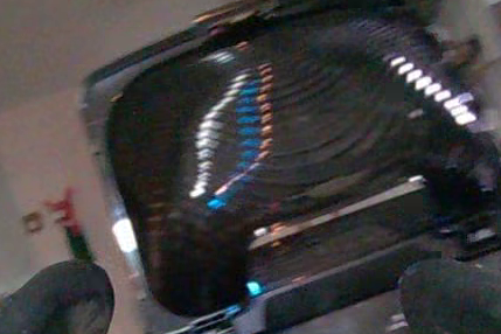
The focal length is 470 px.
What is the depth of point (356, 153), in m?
0.563
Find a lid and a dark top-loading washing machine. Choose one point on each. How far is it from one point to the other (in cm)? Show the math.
Lid: at (293, 115), depth: about 58.0 cm
Dark top-loading washing machine: at (296, 151), depth: about 56.9 cm
Offset across the image: about 4.7 cm
Depth offset = 58.0 - 56.9 = 1.1 cm
Total distance = sqrt(offset across the image^2 + depth offset^2) = sqrt(4.7^2 + 1.1^2) = 4.8 cm
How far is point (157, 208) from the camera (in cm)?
56.4
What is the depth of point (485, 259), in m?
0.561
